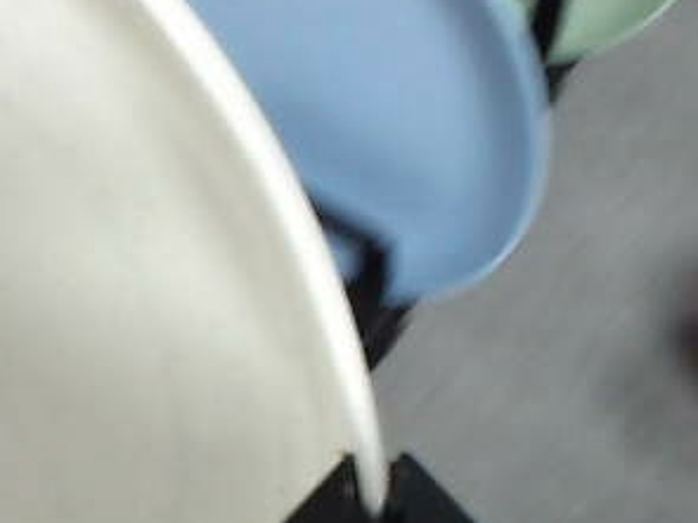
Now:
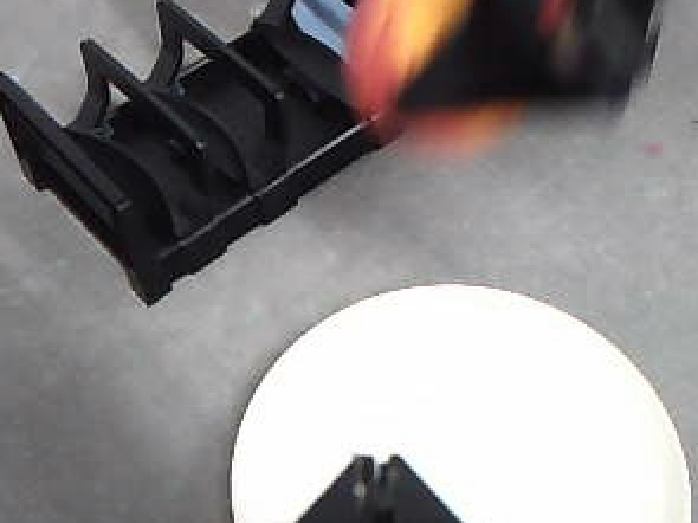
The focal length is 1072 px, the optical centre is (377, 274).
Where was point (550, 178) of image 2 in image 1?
[588, 359]
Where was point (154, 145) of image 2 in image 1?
hidden
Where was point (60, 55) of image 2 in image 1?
out of view
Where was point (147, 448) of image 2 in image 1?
out of view
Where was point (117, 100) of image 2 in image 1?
hidden
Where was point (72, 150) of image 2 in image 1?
out of view
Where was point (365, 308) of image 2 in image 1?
out of view
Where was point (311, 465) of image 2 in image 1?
out of view
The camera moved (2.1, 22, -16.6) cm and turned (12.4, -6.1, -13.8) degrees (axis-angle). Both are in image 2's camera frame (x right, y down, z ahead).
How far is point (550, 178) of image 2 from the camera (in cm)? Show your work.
Match in image 1: (588, 359)
Lens distortion: small
Corrected for the turn = (588, 359) rotated by (-12.4, 6.1, 13.8) degrees = (664, 671)
Disparity in y = 671 - 178 = 493 px
Pixels from centre = 671 - 274 = 397 px
Depth = (focal length × move down - pixels from centre × move ahead) / disparity = (1072 × 22 - 397 × (-16.6)) / 493 = (23584 - (-6590.2)) / 493 = 30174.2 / 493 = 61.2 cm
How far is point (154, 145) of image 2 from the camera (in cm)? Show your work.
Match in image 1: hidden, so can't triangulate
Depth by eye ≈ 59.6 cm
